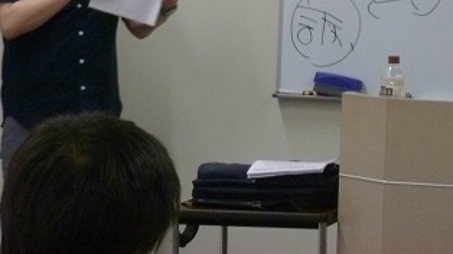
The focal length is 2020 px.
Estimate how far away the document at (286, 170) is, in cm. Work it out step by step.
Edges: (247, 169), (335, 169)
Actual span ≈ 24.3 cm
Span in the image = 335 − 247 = 88 px
Distance = focal length × actual span ÷ span in the image = 2020 × 24.3 ÷ 88 = 557.8 cm
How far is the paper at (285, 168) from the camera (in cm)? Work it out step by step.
Edges: (246, 170), (337, 164)
Actual span ≈ 25.3 cm
Span in the image = √((337 − 246)² + (170 − 164)²) = 91 px
Distance = focal length × actual span ÷ span in the image = 2020 × 25.3 ÷ 91 = 561.6 cm
